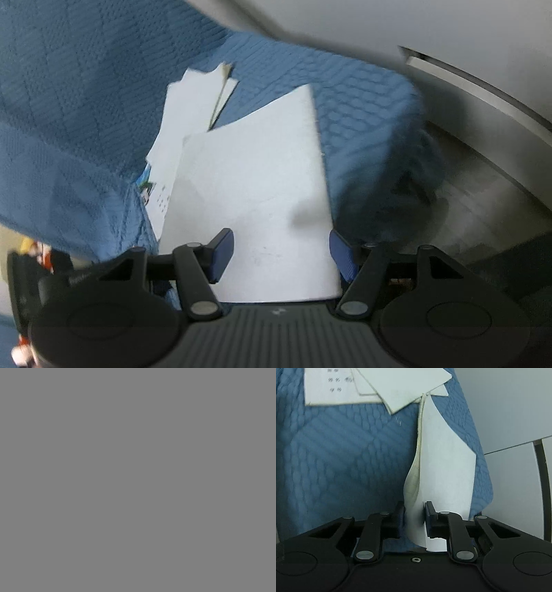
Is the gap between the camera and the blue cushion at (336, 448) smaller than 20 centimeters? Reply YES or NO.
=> YES
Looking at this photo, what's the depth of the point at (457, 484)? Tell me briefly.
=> About 25.9 centimeters.
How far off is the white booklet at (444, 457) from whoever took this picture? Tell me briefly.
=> Roughly 24.4 centimeters.
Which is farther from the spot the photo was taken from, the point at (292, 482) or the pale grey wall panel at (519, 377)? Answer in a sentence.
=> The pale grey wall panel at (519, 377), it's more distant.
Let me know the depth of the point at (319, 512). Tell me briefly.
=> 14.5 centimeters, roughly.
